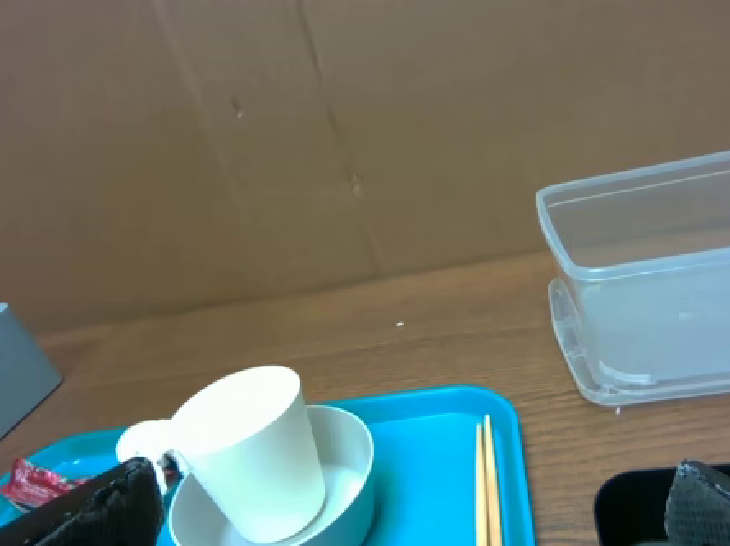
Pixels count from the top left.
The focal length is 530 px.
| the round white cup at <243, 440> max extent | 10.2 centimetres. |
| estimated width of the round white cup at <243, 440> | 6.7 centimetres. |
